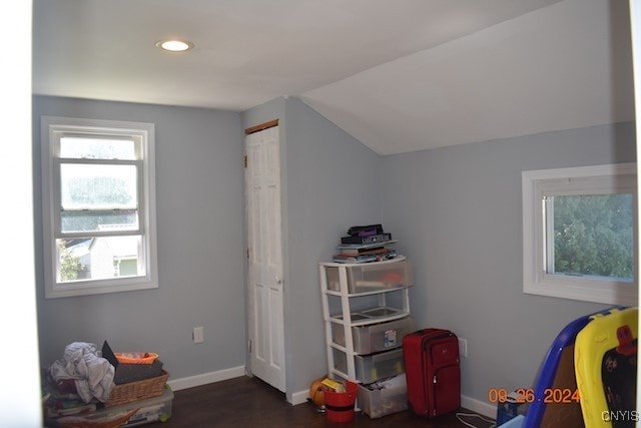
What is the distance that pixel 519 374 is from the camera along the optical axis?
3107 millimetres

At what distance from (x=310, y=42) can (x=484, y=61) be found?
3.04 ft

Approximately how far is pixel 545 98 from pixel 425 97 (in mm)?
732

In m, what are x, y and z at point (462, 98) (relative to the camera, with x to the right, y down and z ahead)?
(0.86, -0.70, 3.02)

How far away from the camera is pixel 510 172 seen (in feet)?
10.4

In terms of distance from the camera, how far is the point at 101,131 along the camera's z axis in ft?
12.5

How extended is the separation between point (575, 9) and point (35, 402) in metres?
2.39

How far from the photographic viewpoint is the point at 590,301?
8.96 ft

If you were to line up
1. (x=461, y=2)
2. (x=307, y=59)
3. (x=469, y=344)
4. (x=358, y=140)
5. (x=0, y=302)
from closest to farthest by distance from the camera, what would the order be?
1. (x=0, y=302)
2. (x=461, y=2)
3. (x=307, y=59)
4. (x=469, y=344)
5. (x=358, y=140)

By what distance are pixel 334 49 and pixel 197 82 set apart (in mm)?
1087

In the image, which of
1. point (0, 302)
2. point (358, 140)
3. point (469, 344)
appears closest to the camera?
point (0, 302)

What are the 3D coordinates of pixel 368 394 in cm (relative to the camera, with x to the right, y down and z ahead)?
(33, 125, 343)

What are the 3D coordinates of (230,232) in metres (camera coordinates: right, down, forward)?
(-0.78, 0.16, 4.34)

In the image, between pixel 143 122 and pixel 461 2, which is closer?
pixel 461 2

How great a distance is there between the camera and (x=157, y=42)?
98.8 inches

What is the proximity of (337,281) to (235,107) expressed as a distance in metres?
1.69

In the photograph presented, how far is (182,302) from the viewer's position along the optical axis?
13.5ft

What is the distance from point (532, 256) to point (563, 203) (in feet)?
1.18

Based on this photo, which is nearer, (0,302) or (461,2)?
(0,302)

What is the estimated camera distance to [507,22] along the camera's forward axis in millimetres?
2361

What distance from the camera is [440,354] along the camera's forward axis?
3.34 m

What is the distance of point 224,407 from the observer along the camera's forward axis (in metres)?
3.68
